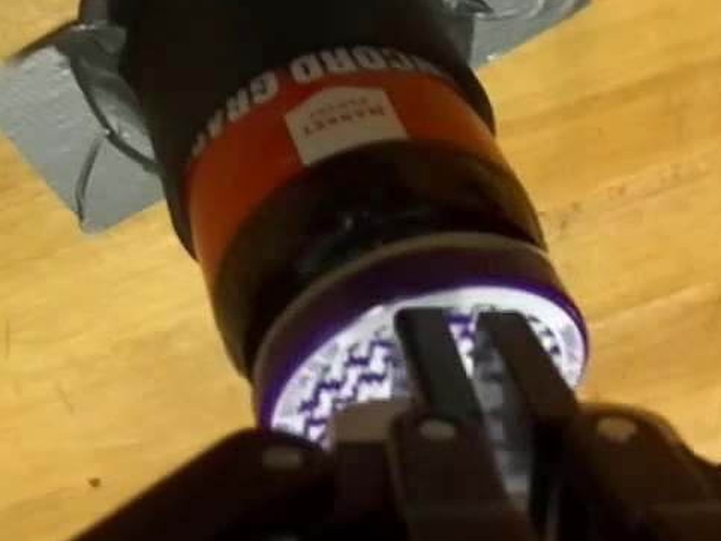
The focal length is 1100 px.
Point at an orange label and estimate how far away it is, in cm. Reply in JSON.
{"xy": [353, 98], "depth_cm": 22.3}
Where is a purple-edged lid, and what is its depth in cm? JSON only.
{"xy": [326, 370], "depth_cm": 19.8}
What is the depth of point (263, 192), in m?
0.218
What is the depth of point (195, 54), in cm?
25.2
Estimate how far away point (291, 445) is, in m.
0.122
